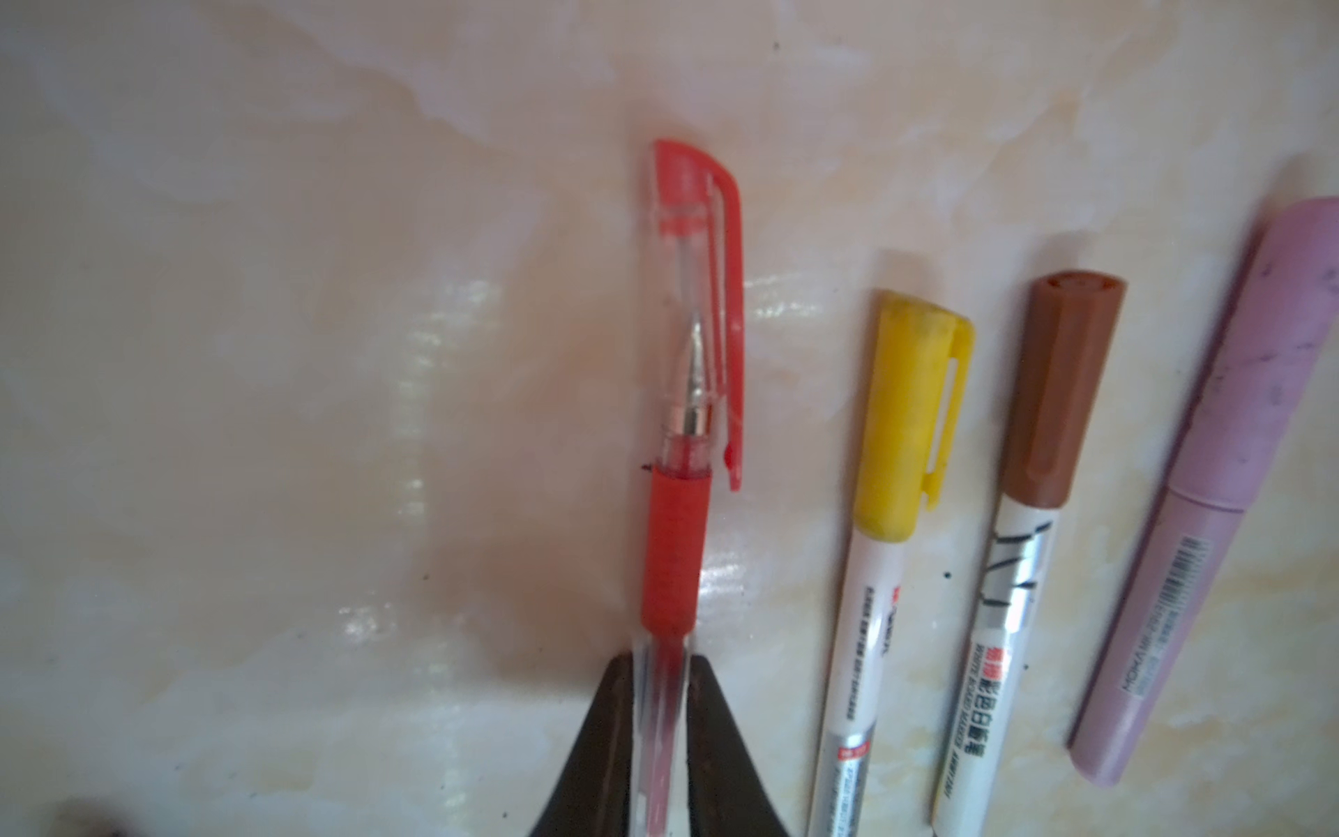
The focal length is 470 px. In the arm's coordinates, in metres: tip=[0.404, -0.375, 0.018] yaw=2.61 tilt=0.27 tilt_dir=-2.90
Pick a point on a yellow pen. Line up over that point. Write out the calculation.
Yellow pen: pixel (872, 579)
Where the gripper would land: (655, 680)
Gap right in the image ≈ 0.043 m
Gap up in the image ≈ 0.020 m
Image right, in the arm's axes = (cos(yaw), sin(yaw)) = (cos(2.61), sin(2.61)) = (-0.862, 0.507)
Image up, in the arm's axes = (-sin(yaw), cos(yaw)) = (-0.507, -0.862)
Move = gap right × image right + gap up × image up = 0.043 × (-0.862, 0.507) + 0.020 × (-0.507, -0.862) = (-0.047, 0.005) m
Target = tip + move = (0.404, -0.375) + (-0.047, 0.005) = (0.357, -0.370) m
Length of the move = √((-0.047)² + 0.005²) = 0.047 m
Lined up before moving (within 0.02 m)? 0.047 ≥ 0.02, so no
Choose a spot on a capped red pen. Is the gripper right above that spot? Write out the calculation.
Capped red pen: pixel (677, 552)
Where the gripper would land: (655, 680)
Gap right in the image ≈ 0.004 m
Gap up in the image ≈ 0.028 m
Image right, in the arm's axes = (cos(yaw), sin(yaw)) = (cos(2.61), sin(2.61)) = (-0.862, 0.507)
Image up, in the arm's axes = (-sin(yaw), cos(yaw)) = (-0.507, -0.862)
Move = gap right × image right + gap up × image up = 0.004 × (-0.862, 0.507) + 0.028 × (-0.507, -0.862) = (-0.018, -0.022) m
Target = tip + move = (0.404, -0.375) + (-0.018, -0.022) = (0.386, -0.397) m
Length of the move = √((-0.018)² + (-0.022)²) = 0.028 m
Lined up (within 0.02 m)? 0.028 ≥ 0.02, so no
